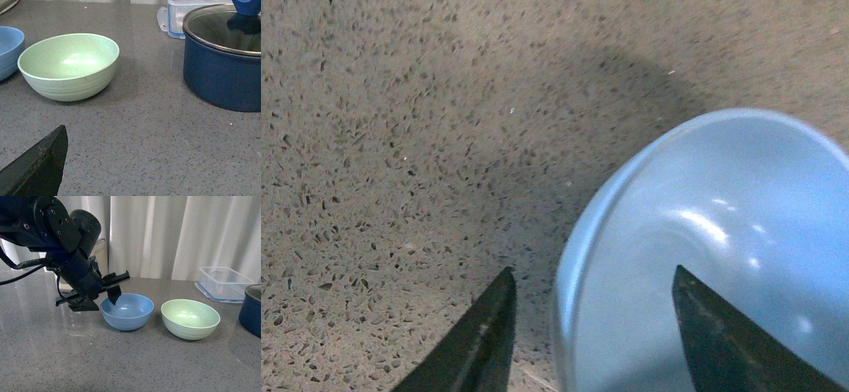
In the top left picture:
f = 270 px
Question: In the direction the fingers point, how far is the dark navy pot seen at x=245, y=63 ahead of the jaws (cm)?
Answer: 19.2 centimetres

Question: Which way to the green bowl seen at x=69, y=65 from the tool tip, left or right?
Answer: Left

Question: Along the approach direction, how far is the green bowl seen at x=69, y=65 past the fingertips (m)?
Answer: 0.292 metres

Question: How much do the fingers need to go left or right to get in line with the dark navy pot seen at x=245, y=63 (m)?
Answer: 0.097 metres right

